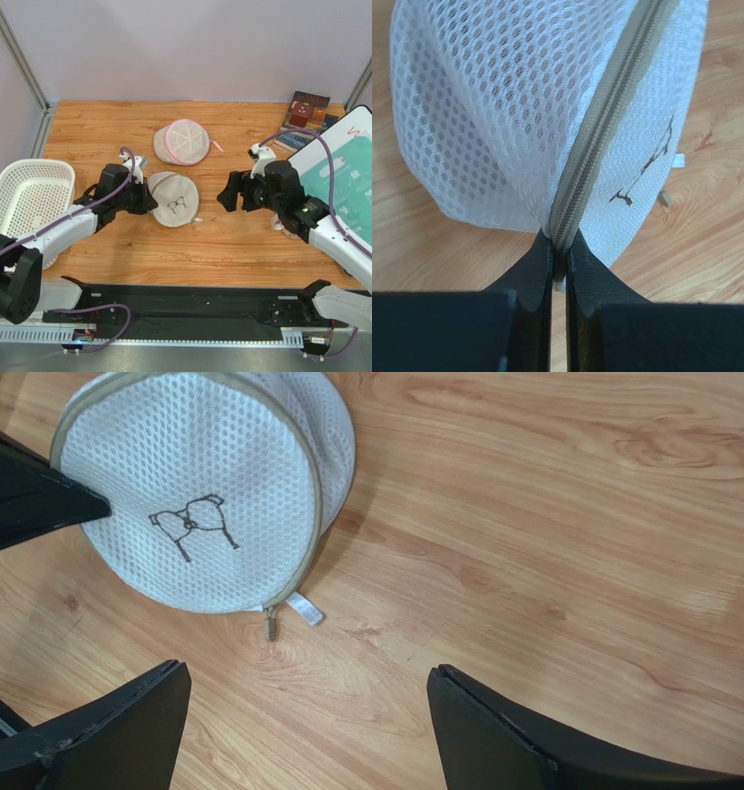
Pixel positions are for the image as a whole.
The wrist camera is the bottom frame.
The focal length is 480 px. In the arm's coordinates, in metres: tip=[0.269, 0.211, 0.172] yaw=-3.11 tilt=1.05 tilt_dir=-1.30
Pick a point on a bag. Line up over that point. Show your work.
Bag: pixel (194, 497)
Where the gripper would land: (407, 674)
Error right in the picture ~ -0.107 m
Error up in the picture ~ 0.103 m
Picture right, in the arm's axes = (cos(yaw), sin(yaw)) = (cos(-3.11), sin(-3.11)) = (-1.000, -0.032)
Picture up, in the arm's axes = (-sin(yaw), cos(yaw)) = (0.032, -1.000)
Move = error right * picture right + error up * picture up = -0.107 * (-1.000, -0.032) + 0.103 * (0.032, -1.000) = (0.110, -0.100) m
New position = tip + move = (0.269, 0.211) + (0.110, -0.100) = (0.379, 0.111) m
Distance to move = sqrt(0.110**2 + (-0.100)**2) = 0.149 m
Lined up before the move (within 0.02 m)? 0.149 >= 0.02, so no
